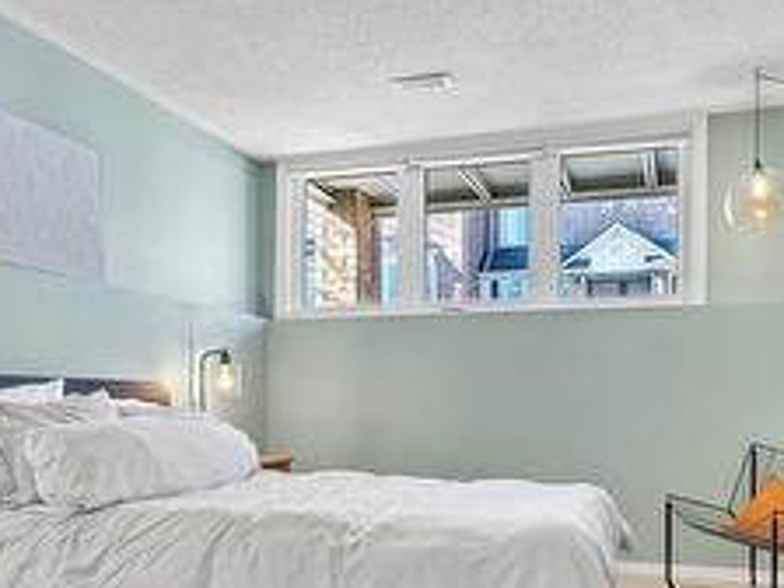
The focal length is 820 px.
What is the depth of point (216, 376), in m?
4.883
